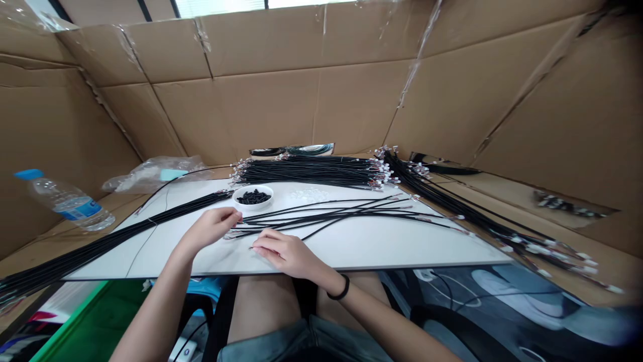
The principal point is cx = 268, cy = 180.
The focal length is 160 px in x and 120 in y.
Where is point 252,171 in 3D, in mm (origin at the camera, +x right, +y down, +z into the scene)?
(-60, -45, 607)

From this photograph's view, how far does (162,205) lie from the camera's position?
1.678 ft

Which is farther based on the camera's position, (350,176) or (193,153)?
(193,153)

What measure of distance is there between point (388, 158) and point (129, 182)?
990 millimetres

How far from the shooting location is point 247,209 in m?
0.452

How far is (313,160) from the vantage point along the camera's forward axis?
2.243 feet

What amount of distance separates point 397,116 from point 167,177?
0.976 m

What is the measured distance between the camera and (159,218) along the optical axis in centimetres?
42.8

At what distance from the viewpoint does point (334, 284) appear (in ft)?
0.788

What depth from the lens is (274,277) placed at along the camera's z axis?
0.356m

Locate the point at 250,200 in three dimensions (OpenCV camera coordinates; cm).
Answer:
(-5.1, 7.8, 47.5)

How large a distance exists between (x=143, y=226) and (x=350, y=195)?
57.6 cm

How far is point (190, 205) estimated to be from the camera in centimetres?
46.5

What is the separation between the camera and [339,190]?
0.507 metres

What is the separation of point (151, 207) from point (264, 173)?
399mm

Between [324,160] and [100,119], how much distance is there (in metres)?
0.861

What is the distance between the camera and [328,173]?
0.561 metres

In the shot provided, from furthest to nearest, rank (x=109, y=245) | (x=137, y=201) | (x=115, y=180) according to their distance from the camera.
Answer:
(x=115, y=180), (x=137, y=201), (x=109, y=245)

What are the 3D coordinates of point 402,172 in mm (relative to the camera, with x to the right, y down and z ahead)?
(447, -35, 527)

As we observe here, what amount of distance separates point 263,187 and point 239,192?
0.078 metres

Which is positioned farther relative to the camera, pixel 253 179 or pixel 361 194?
pixel 253 179

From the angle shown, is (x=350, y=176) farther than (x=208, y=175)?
No

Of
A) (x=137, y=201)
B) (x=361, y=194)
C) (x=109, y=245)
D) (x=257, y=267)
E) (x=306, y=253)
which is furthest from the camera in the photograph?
(x=137, y=201)
